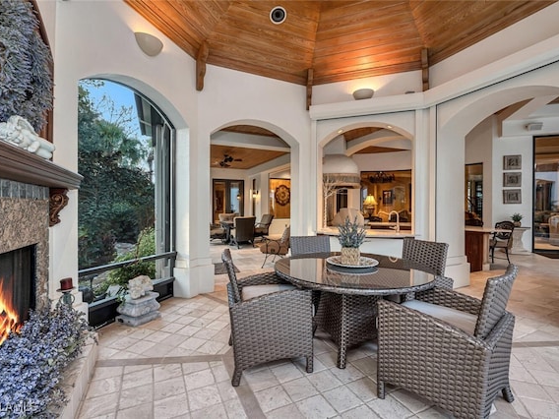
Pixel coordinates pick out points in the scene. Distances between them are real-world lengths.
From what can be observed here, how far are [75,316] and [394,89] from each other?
5038 mm

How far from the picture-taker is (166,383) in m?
2.26

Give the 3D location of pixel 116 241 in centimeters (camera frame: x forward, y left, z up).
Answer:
(356, 190, -37)

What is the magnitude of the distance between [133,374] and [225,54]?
4180 mm

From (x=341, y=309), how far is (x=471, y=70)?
373cm

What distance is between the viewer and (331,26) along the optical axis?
15.0 feet

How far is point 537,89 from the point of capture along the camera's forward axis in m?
3.31

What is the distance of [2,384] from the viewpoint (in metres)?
1.31

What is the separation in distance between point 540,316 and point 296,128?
419 cm

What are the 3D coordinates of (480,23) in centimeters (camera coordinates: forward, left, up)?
(378, -255, 236)

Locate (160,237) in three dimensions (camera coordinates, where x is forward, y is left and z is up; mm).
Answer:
(4271, 1663, -394)

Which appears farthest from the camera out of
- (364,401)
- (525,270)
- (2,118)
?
(525,270)

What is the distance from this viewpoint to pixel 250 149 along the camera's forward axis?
8.31m

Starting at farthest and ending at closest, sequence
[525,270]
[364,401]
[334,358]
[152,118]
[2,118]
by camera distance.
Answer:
[525,270] > [152,118] > [334,358] > [364,401] > [2,118]

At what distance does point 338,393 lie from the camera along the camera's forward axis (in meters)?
2.10

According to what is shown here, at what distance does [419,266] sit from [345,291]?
3.78ft

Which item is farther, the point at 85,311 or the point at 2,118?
the point at 85,311

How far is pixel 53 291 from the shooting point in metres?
2.54

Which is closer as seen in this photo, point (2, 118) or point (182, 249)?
point (2, 118)

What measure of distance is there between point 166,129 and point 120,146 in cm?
88

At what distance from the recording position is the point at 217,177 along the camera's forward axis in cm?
1303

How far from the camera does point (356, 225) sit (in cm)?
281
